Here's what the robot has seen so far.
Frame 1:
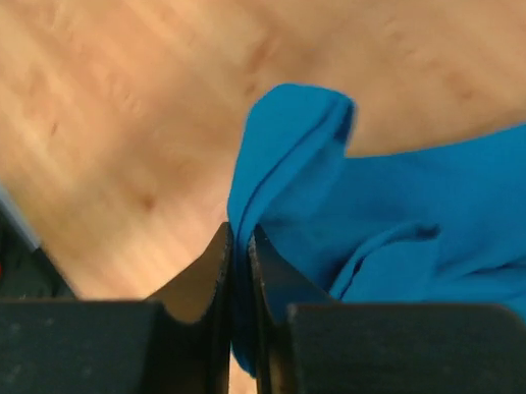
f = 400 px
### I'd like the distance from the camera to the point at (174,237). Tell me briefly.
36.2 cm.

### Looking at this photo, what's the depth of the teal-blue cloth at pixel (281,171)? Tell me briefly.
Maybe 14.2 cm.

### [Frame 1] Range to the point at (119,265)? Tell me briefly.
Somewhere near 37.4 cm.

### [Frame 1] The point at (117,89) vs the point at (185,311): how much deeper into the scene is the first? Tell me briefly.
Depth difference is 30.5 cm.

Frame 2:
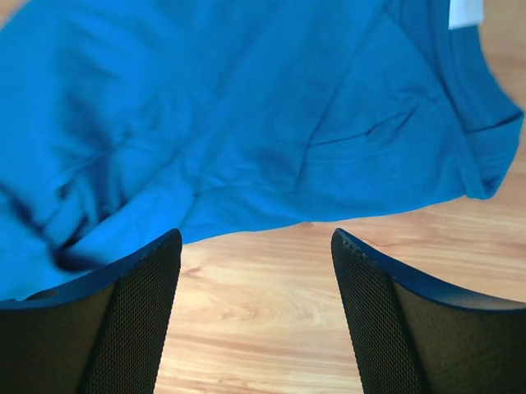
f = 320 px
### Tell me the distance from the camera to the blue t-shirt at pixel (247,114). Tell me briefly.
It's 21.7 cm away.

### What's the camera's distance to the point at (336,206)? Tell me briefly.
23.1 cm.

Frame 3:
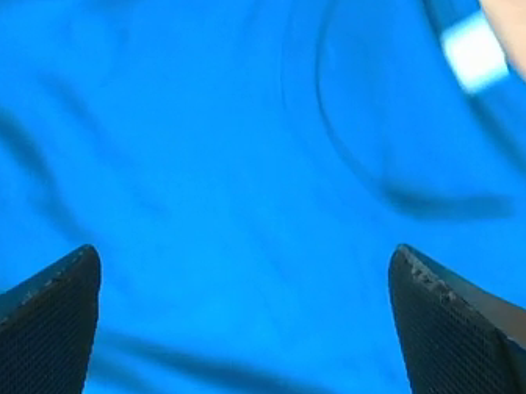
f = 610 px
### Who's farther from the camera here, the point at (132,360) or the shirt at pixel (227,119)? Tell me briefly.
I think the point at (132,360).

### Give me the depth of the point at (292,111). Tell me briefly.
Somewhere near 30.9 cm.

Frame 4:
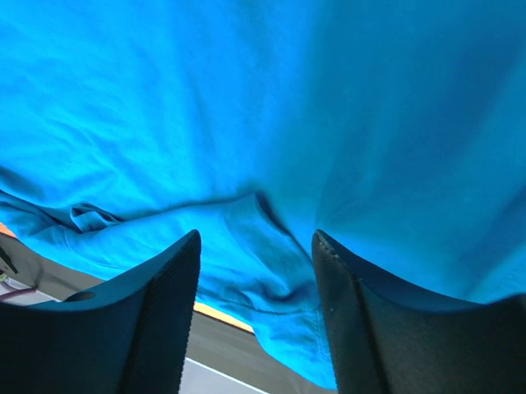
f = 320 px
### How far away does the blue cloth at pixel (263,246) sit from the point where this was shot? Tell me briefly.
Around 16.6 cm.

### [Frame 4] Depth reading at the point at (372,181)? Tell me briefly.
I'd say 12.7 cm.

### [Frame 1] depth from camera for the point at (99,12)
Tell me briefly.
Somewhere near 38.2 cm.

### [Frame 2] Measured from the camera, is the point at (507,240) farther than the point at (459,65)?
Yes

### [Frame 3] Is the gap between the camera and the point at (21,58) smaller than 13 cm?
No

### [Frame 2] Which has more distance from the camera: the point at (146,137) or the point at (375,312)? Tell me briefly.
The point at (146,137) is further.

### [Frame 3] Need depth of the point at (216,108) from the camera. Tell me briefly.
I'd say 31.6 cm.

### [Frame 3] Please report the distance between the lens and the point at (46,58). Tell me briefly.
31.8 cm.

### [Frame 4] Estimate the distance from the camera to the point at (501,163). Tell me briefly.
Approximately 10.3 cm.

